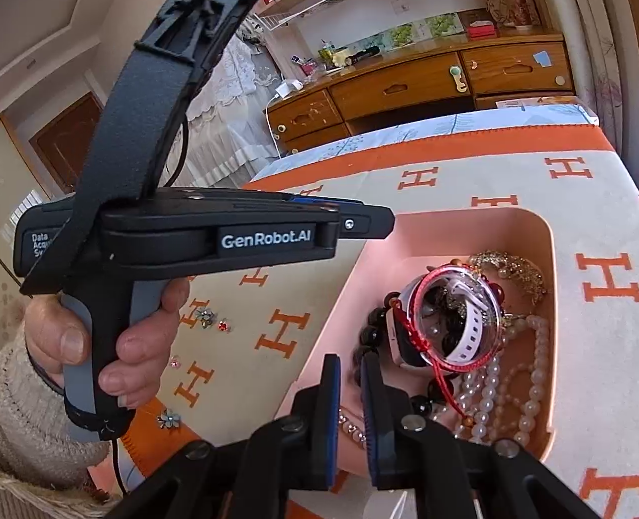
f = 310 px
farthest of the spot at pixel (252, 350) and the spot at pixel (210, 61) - The spot at pixel (252, 350)
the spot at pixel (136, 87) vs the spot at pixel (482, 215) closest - The spot at pixel (136, 87)
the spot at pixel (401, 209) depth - 0.310 metres
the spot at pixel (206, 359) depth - 0.293 metres
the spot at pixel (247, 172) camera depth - 1.408 metres
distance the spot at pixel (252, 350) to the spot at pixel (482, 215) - 0.221 metres
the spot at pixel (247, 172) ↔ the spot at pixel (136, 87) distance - 1.415 metres
